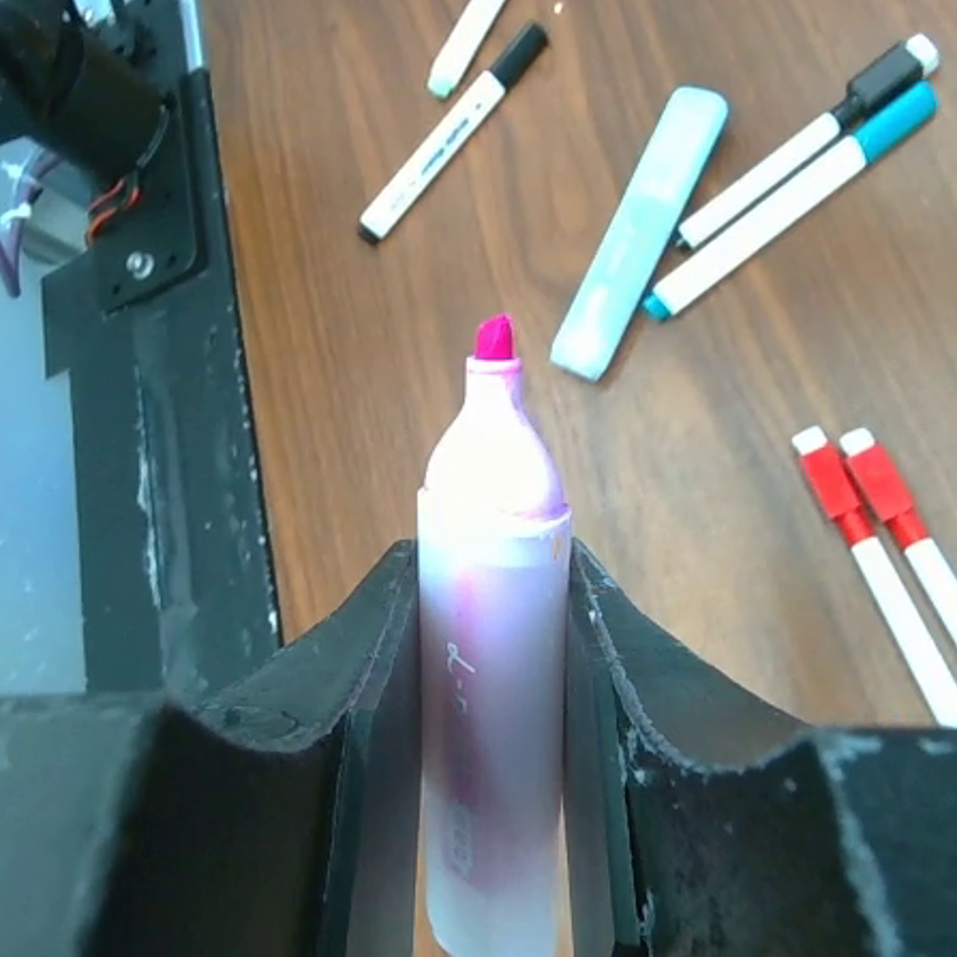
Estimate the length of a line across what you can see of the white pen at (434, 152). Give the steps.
True span ~ 12.1 cm
Edges: (362, 237), (541, 28)
Apparent span = sqrt((541 - 362)**2 + (237 - 28)**2) = 275 px
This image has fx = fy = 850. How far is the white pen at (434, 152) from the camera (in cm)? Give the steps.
Depth = focal length * true span / apparent span = 850 * 12.1 / 275 = 37.4 cm
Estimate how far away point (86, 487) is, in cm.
42.7
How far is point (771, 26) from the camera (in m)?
0.331
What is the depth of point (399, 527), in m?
0.352
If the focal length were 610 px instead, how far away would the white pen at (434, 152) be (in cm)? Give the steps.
Depth = focal length * true span / apparent span = 610 * 12.1 / 275 = 26.8 cm
